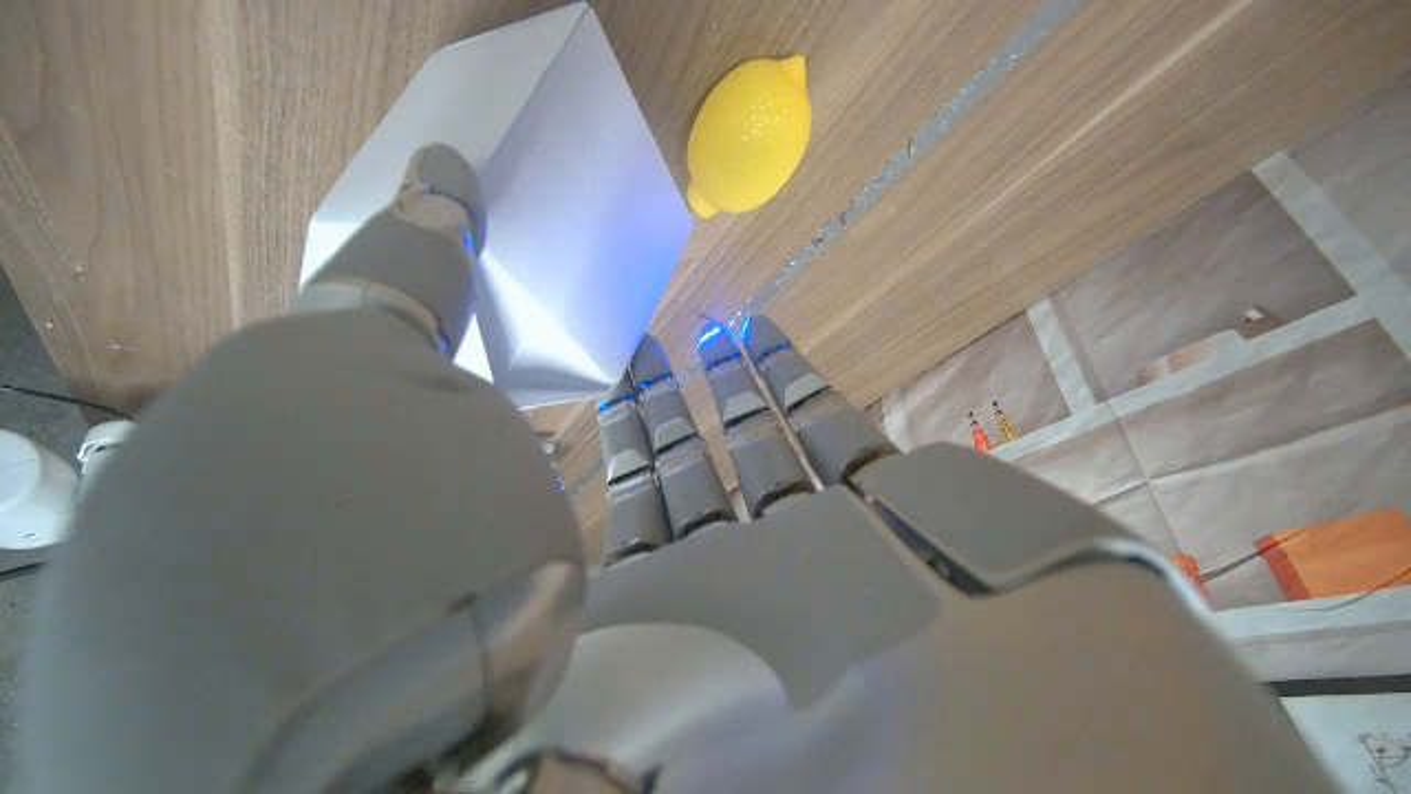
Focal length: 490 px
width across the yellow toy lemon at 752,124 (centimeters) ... 6.2
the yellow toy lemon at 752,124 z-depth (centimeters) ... 24.9
